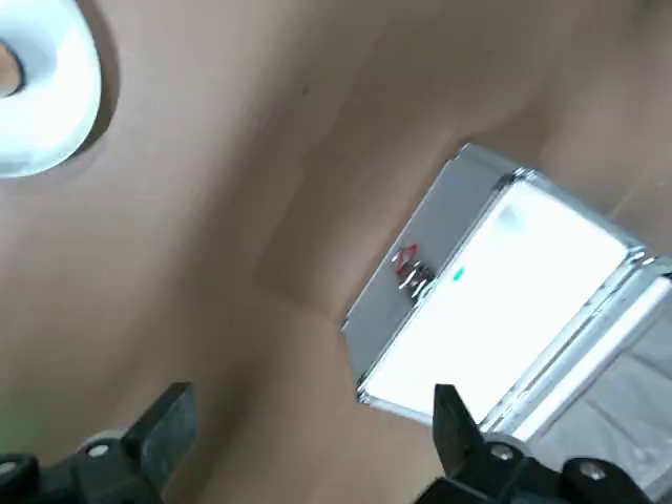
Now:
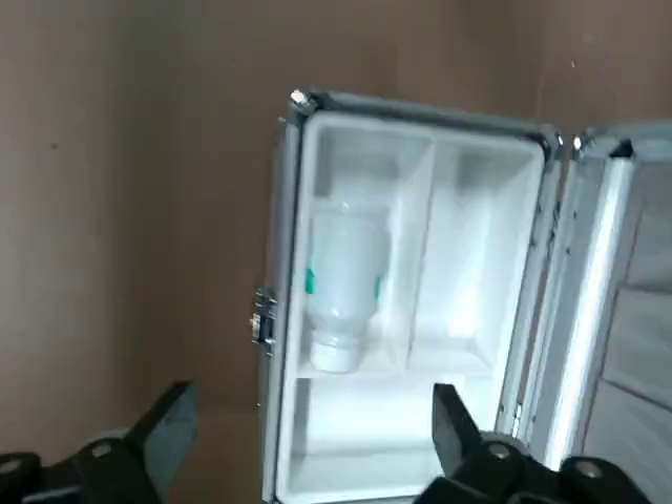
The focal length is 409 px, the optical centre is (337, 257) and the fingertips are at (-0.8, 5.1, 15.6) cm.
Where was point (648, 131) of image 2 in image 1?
out of view
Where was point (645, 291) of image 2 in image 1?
[641, 361]
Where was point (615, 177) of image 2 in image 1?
[657, 289]
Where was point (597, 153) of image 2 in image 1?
[656, 270]
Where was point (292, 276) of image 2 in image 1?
[449, 264]
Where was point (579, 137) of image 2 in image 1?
[653, 258]
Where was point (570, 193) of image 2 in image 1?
[627, 286]
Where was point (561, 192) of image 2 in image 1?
[622, 283]
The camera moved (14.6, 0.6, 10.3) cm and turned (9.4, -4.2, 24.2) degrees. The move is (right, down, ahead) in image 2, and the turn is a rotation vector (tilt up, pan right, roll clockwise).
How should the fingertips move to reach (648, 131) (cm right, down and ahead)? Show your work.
In image 1: out of view, so can't triangulate
Estimated depth: about 22.0 cm
Right of the camera: about 16.9 cm
Down from the camera: about -6.9 cm
Offset = (right, down, depth) - fingertips = (16.9, -6.9, 22.0) - (-0.8, 5.1, 15.6) = (17.7, -12.0, 6.4) cm
Is that point where the fingertips would close? no
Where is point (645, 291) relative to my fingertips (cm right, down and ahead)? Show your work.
In image 1: (641, 361)
Lens distortion: small
With the camera's turn undone = (641, 361) rotated by (-9.4, 4.2, -24.2) degrees = (733, 286)
Shift in x = 733 - 645 = 88 px
Pixels from centre = 733 - 337 = 396 px
Depth = (focal length * move right - pixels from centre * move ahead) / shift = (409 * 14.6 - 396 * 10.3) / 88 = (5971.4 - 4078.8) / 88 = 1892.6 / 88 = 21.5 cm
Right of the camera: about 16.4 cm
Down from the camera: about 1.8 cm
Offset = (right, down, depth) - fingertips = (16.4, 1.8, 21.5) - (-0.8, 5.1, 15.6) = (17.2, -3.3, 5.9) cm
Is that point where the fingertips would close? no
